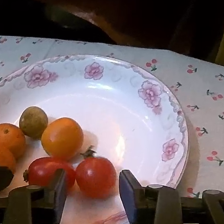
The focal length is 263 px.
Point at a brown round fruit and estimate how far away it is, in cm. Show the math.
Location: (33, 121)
Opposite edges: (26, 135), (40, 108)
Size in the image = √((40 − 26)² + (135 − 108)²) = 30 px
Real size ≈ 2.6 cm
Distance = focal length × real size ÷ size in the image = 263 × 2.6 ÷ 30 = 22.8 cm
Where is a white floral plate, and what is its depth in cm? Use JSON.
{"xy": [127, 90], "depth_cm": 24.5}
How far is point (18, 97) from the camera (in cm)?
24.6
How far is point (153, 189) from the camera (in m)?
0.103
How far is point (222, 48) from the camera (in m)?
0.284
